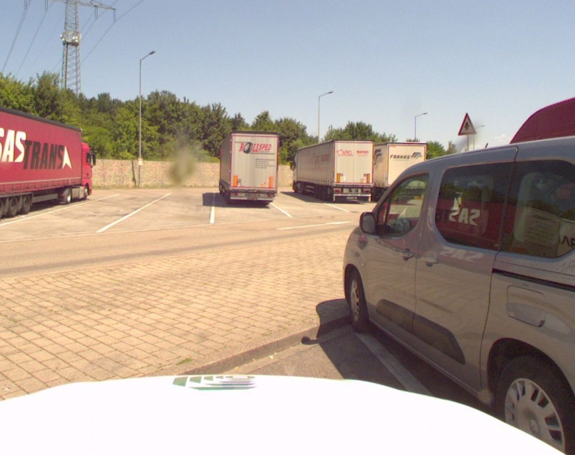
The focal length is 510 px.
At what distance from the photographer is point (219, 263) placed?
876cm

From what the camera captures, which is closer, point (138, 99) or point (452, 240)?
point (452, 240)

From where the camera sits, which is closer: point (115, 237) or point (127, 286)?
point (127, 286)

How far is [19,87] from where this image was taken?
40.3m

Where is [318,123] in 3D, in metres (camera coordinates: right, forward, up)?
(3.55, 69.27, 14.00)

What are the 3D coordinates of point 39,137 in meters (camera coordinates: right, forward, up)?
(-10.65, 19.99, 3.73)

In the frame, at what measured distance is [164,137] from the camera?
51725 mm

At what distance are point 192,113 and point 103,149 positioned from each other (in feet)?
50.4

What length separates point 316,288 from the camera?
7051 millimetres

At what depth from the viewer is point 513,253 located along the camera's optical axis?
115 inches

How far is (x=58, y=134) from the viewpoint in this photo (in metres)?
22.5

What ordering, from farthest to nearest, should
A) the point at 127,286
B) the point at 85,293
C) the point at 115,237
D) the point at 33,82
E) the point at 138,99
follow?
the point at 138,99 > the point at 33,82 > the point at 115,237 > the point at 127,286 > the point at 85,293

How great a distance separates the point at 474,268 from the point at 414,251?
91cm

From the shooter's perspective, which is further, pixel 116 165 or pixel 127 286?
pixel 116 165

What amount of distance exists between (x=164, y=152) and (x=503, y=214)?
51.8 meters

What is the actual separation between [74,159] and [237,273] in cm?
2087

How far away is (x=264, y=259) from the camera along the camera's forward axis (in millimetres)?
9171

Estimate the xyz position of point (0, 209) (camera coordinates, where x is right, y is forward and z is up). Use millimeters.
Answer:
(-10366, 16820, 585)

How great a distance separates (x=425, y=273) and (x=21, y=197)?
18.7 metres

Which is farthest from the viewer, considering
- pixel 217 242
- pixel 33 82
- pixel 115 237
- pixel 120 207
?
pixel 33 82

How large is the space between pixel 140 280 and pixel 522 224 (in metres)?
5.30

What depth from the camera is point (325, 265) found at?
29.0 ft

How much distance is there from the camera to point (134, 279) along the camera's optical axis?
7.11 metres
